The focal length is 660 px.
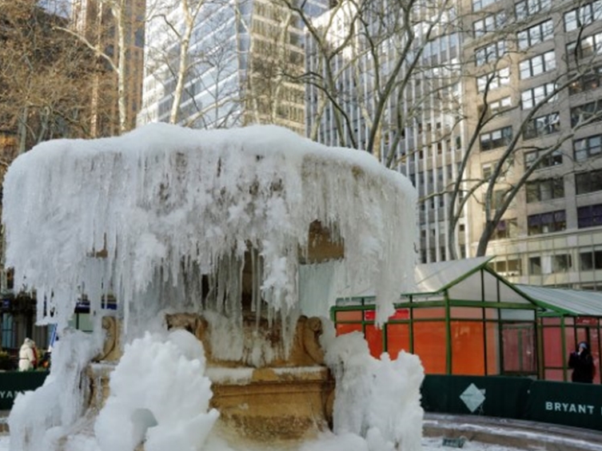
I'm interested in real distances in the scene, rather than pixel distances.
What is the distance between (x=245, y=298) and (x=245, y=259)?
47 cm

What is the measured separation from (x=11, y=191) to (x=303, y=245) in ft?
9.98

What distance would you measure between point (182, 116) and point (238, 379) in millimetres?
31699

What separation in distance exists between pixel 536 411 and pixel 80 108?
1830cm

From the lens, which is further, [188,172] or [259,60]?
[259,60]

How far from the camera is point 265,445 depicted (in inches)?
238

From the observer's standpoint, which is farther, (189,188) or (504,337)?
(504,337)

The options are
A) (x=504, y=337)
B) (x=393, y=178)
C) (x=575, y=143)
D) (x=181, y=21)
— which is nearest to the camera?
(x=393, y=178)

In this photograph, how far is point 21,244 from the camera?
21.1 ft

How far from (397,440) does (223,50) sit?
21.6 m

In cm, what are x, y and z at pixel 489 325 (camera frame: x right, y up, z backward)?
(558, -298, -1998)

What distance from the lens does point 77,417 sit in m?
6.82

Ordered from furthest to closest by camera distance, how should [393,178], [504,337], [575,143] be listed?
[575,143], [504,337], [393,178]

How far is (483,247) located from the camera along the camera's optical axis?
83.5ft

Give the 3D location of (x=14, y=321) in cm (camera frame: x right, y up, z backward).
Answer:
(-1728, -578, -3830)

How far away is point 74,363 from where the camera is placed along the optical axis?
6.94m

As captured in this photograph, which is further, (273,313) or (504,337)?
(504,337)

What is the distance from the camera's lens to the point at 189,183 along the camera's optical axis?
5.79 m

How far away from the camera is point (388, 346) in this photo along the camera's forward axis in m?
20.3

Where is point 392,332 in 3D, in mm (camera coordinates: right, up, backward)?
(2759, -3275, -20233)

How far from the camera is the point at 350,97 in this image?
27773 mm

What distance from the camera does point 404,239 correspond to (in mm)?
7237

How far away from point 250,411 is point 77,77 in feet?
74.4
